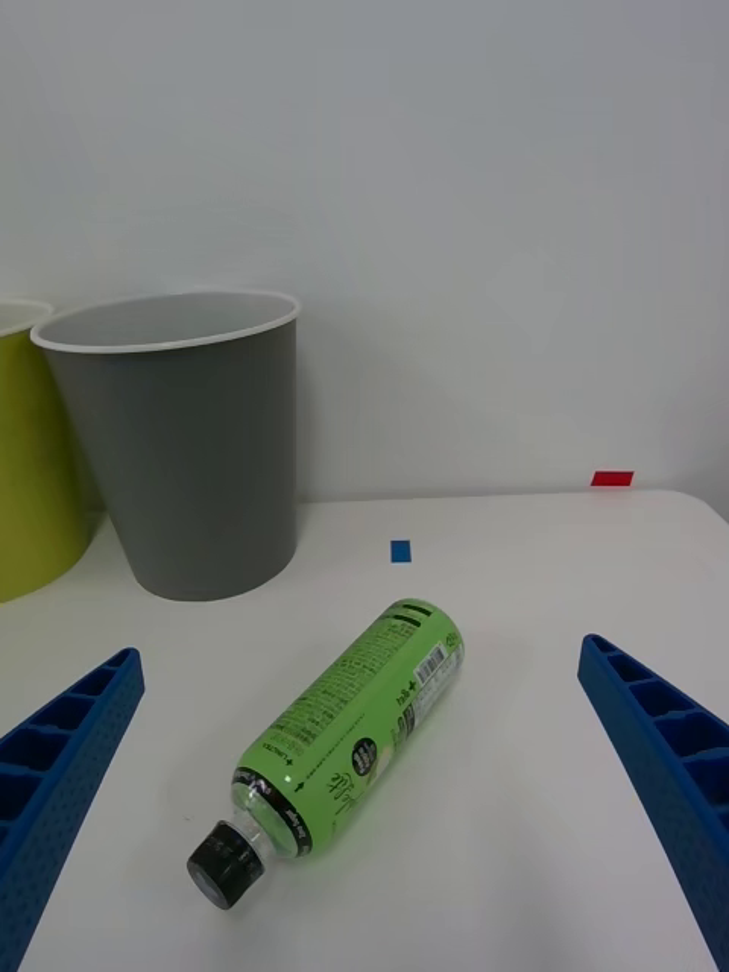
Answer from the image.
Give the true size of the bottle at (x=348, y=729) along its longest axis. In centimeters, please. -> about 20.5cm
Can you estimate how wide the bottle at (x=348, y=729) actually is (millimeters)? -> about 64mm
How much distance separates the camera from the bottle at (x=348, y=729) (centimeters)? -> about 32.0cm
